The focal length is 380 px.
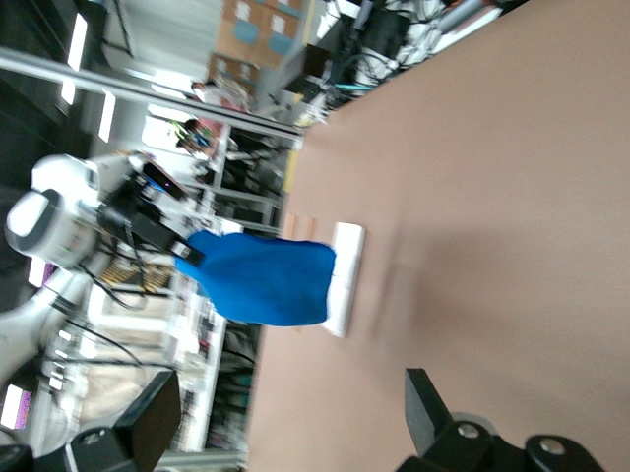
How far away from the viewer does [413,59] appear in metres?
0.79

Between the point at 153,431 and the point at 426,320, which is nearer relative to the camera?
the point at 153,431

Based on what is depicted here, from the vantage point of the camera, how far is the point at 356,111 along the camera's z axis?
3.141ft

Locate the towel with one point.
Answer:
(261, 280)

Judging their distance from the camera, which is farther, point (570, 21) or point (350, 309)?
point (350, 309)

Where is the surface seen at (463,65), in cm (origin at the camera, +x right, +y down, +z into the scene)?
(22.7, -26.9, 59.0)

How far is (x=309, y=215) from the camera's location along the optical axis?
1.17 metres

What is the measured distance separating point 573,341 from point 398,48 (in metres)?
0.69

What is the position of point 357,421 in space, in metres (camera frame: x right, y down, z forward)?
(0.077, 0.351, 0.724)

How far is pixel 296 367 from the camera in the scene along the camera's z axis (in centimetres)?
109.2

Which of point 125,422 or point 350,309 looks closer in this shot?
point 125,422

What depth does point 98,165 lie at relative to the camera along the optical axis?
0.47 m

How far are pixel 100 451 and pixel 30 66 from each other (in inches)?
55.77

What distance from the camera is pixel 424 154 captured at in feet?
2.12

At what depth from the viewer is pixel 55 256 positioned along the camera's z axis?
502 millimetres

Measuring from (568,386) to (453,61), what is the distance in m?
0.50

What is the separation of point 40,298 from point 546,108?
29.64 inches

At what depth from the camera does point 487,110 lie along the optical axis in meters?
0.53
